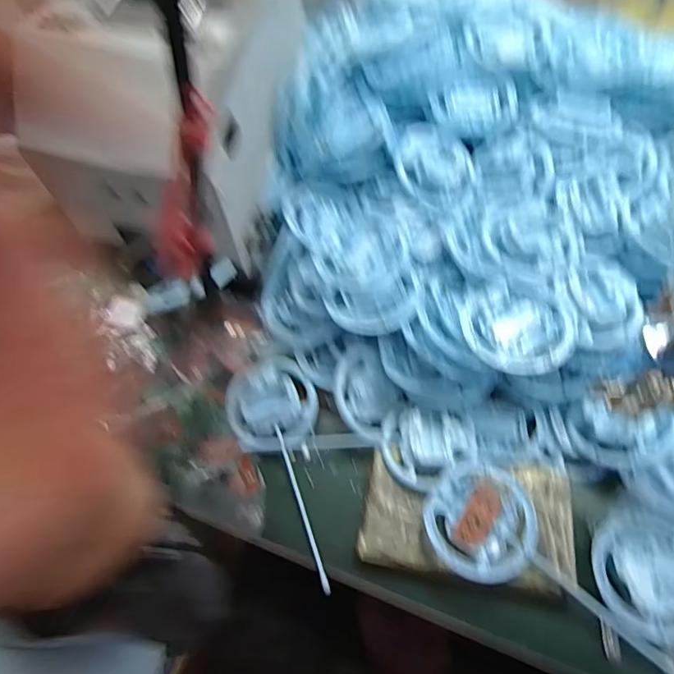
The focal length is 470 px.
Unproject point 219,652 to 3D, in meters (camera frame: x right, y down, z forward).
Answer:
(-0.174, 0.467, 0.660)

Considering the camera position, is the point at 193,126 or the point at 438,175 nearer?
the point at 193,126

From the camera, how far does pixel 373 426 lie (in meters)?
0.508

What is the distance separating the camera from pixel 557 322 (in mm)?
458

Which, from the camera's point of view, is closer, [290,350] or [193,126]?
[193,126]

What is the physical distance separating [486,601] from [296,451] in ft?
0.797

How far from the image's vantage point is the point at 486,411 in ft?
1.681

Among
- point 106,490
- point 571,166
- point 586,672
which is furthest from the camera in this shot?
point 571,166

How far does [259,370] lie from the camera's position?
0.532 metres

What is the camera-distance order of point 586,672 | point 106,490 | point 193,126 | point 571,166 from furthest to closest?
1. point 571,166
2. point 586,672
3. point 193,126
4. point 106,490

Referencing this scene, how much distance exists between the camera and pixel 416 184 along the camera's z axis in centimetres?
55.7

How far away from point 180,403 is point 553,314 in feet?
1.322

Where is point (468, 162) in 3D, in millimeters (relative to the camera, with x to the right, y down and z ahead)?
(160, -212, 582)

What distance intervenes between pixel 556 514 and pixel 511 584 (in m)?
0.084

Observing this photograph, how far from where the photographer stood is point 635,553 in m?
0.429

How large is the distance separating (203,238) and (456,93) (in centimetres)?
41.6

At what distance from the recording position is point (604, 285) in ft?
1.555

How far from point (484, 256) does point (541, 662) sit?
0.401 m

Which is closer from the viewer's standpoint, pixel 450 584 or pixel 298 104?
pixel 450 584

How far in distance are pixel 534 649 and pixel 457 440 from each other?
20.5 centimetres

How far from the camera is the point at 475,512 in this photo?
43.3cm

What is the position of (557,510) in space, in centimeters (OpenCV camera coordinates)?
(21.9, 17.3, 45.1)

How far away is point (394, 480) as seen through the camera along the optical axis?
1.562ft
